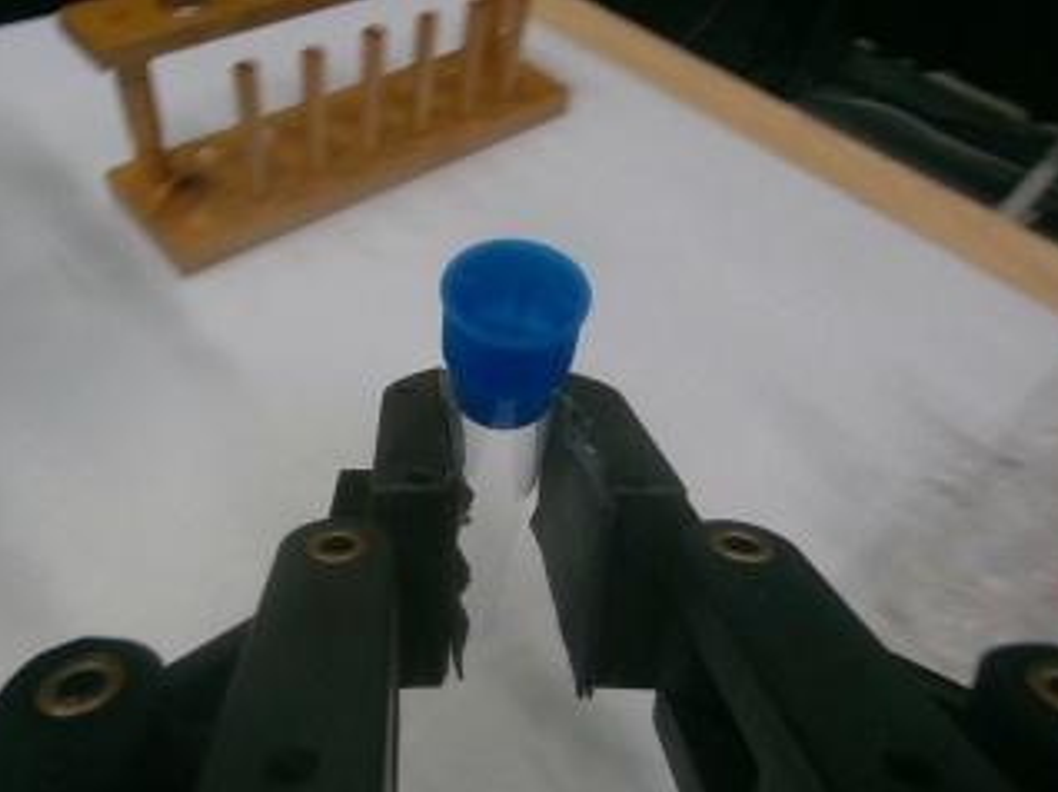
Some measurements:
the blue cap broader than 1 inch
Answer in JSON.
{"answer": false}
